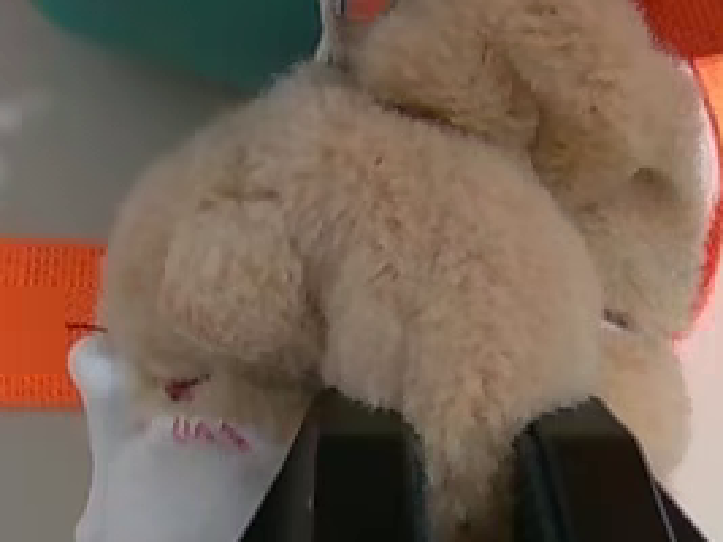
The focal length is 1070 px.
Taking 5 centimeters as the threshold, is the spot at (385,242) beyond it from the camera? Yes
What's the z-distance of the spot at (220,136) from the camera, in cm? 10.2 centimeters
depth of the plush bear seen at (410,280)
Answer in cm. 8.6 centimeters
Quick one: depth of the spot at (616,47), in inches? 3.8 inches
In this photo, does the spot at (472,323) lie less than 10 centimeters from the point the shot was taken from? Yes
